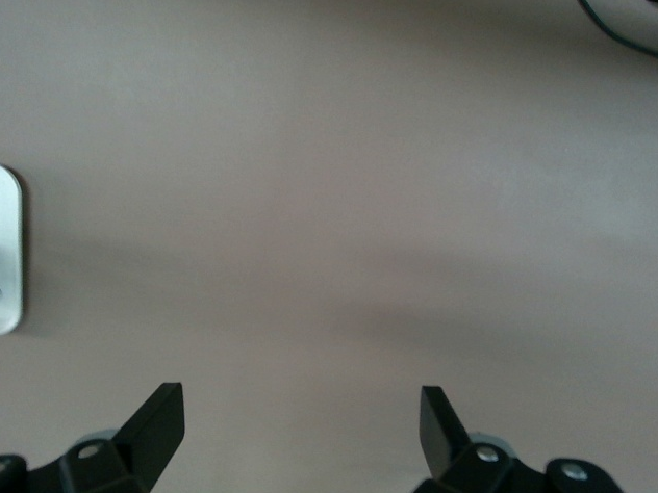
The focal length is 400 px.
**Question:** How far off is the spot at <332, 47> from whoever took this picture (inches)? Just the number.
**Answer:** 18.4

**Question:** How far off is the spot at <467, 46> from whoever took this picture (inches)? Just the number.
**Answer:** 18.6

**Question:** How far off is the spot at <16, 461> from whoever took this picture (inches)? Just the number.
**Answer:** 4.2

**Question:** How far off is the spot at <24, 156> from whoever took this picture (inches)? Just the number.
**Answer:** 19.1

